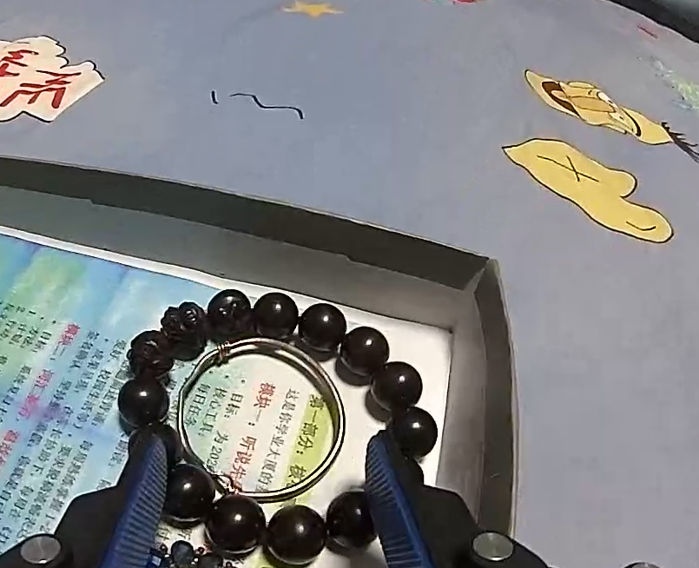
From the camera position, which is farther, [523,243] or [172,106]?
[172,106]

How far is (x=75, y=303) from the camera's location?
159 mm

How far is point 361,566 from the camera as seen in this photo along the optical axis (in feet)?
0.387

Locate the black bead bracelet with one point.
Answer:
[276,313]

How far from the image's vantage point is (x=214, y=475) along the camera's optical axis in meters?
0.127

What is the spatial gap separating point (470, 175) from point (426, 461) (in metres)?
0.153

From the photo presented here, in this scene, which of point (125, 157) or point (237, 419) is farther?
point (125, 157)

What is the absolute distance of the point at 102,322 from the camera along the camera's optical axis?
0.156 metres

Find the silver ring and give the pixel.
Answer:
(265, 417)

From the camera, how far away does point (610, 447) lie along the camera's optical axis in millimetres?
156

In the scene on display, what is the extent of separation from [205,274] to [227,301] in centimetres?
2.1

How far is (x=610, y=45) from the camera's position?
1.700 ft

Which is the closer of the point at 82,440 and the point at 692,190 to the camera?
the point at 82,440

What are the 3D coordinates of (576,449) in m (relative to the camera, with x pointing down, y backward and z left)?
(0.051, -0.155, -0.074)

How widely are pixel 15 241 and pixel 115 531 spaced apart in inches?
5.64

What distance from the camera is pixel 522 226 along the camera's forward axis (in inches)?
9.03

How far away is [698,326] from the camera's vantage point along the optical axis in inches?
8.11

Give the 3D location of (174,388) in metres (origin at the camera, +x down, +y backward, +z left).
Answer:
(0.030, -0.143, 0.049)

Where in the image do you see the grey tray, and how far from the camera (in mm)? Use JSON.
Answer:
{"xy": [485, 356], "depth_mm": 140}

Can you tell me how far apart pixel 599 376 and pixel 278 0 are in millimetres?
390
